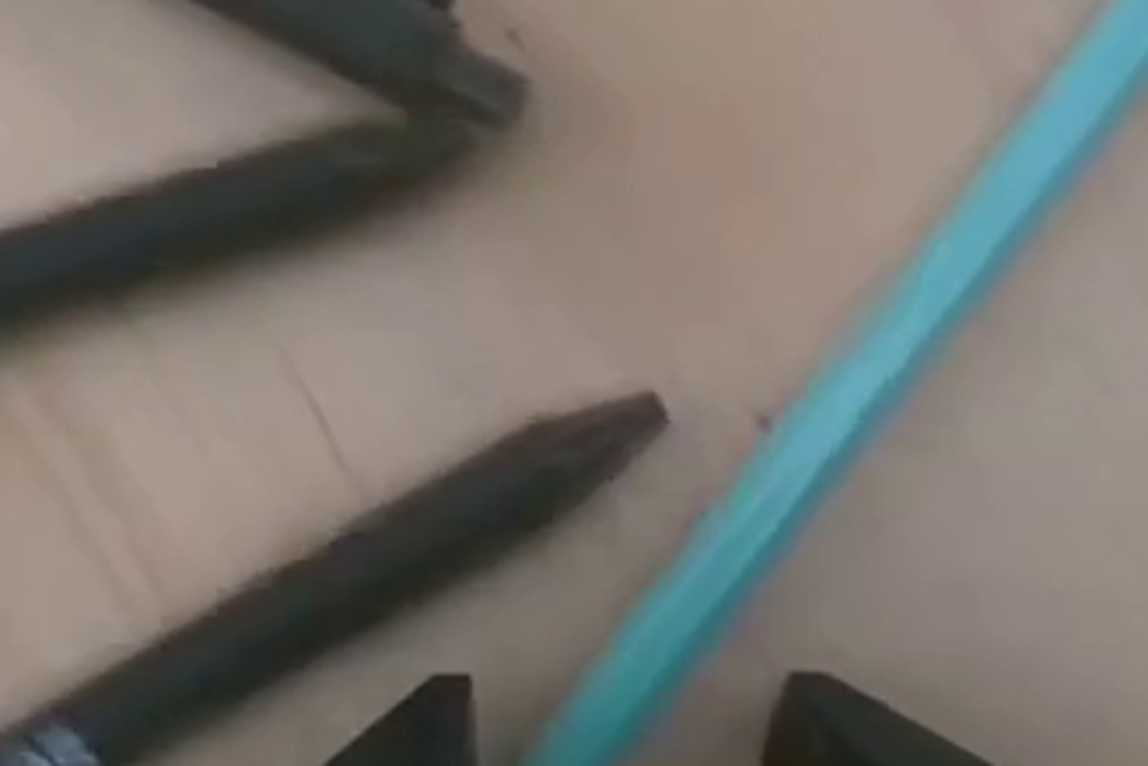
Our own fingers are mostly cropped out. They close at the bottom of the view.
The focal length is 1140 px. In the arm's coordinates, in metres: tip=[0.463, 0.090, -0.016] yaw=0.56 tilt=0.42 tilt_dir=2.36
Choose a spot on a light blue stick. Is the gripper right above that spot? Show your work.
Light blue stick: at (855, 424)
Going straight down, the gripper lands at: (662, 737)
Error right in the picture ≈ 0.017 m
Error up in the picture ≈ 0.029 m
Picture right, in the arm's axes = (cos(yaw), sin(yaw)) = (cos(0.56), sin(0.56)) = (0.847, 0.531)
Picture up, in the arm's axes = (-sin(yaw), cos(yaw)) = (-0.531, 0.847)
Move = error right * picture right + error up * picture up = 0.017 * (0.847, 0.531) + 0.029 * (-0.531, 0.847) = (-0.001, 0.034) m
Goal = tip + move = (0.463, 0.090) + (-0.001, 0.034) = (0.462, 0.124) m
Length of the move = sqrt((-0.001)^2 + 0.034^2) = 0.034 m
Lined up (within 0.02 m)? 0.034 >= 0.02, so no
